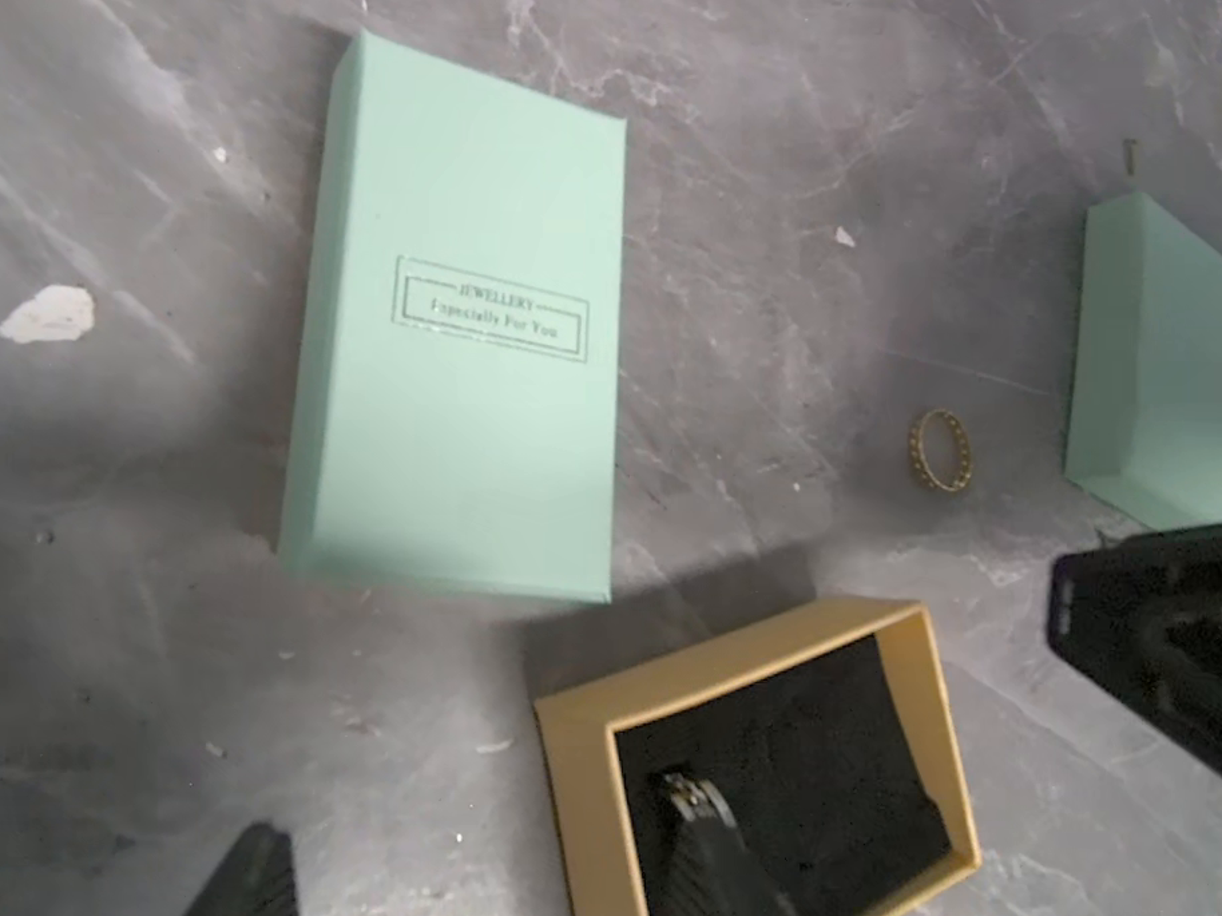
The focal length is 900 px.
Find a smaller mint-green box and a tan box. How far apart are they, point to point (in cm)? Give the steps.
Smaller mint-green box: pixel (449, 470), depth: about 13.5 cm
Tan box: pixel (734, 659), depth: about 16.5 cm
Offset in the image plane: about 6.2 cm
Depth offset = 16.5 - 13.5 = 3.0 cm
Total distance = sqrt(offset in the image plane^2 + depth offset^2) = sqrt(6.2^2 + 3.0^2) = 6.9 cm
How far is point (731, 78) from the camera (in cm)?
21.2
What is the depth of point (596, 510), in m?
0.145
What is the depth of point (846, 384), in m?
0.212
